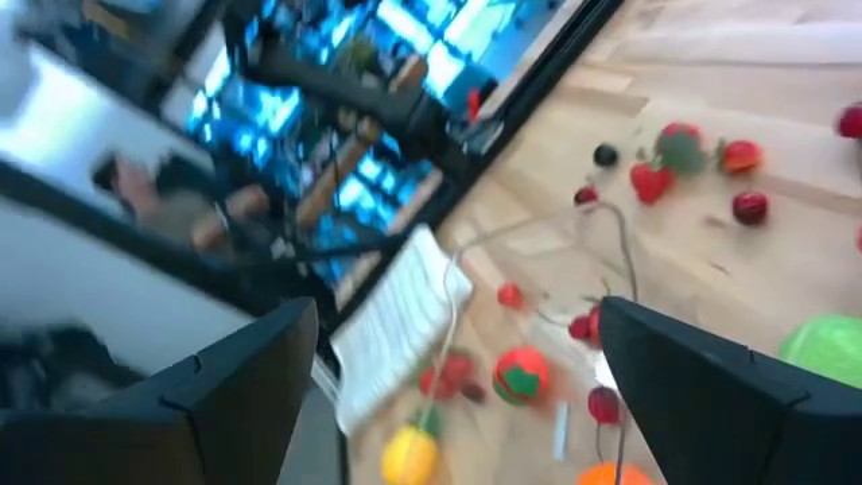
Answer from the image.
Q1. Imagine wiping the image blank with a sideways stroke beginning at the left border. Does the strawberry at (651, 179) vanish ahead of the centre point?
A1. no

Q2. In a top-bottom mirrored copy of this photo, which side shows the strawberry at (651, 179), left or right?
A2. right

